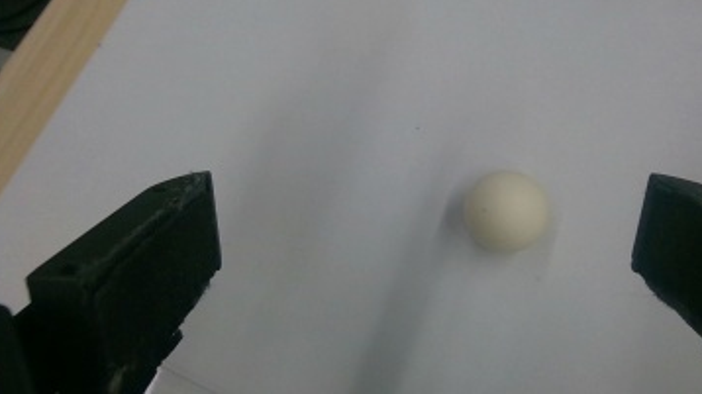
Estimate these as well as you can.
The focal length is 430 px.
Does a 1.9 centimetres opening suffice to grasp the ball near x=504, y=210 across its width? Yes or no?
No
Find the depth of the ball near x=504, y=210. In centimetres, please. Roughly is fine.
20 centimetres
